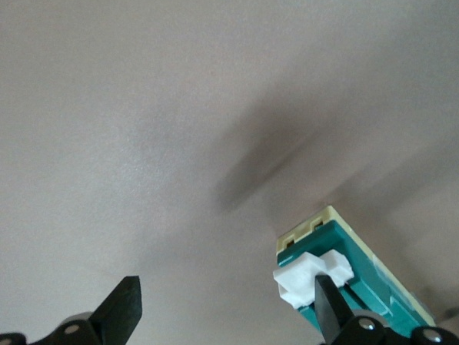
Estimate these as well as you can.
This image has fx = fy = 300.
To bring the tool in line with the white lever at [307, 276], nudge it right.
